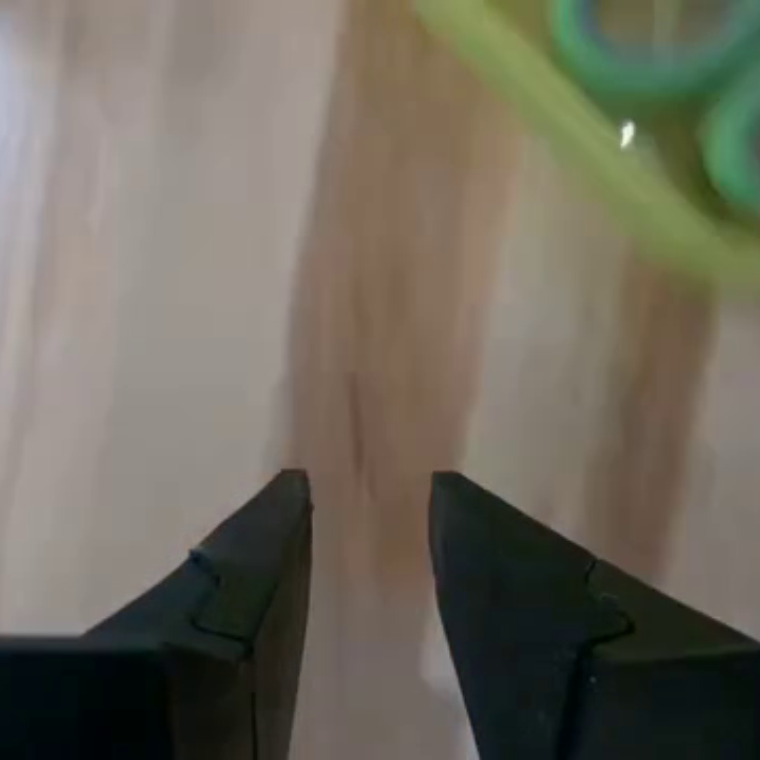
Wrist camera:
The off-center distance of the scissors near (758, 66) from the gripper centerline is eight centimetres right.
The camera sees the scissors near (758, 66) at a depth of thirteen centimetres.
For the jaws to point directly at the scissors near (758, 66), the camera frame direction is up.
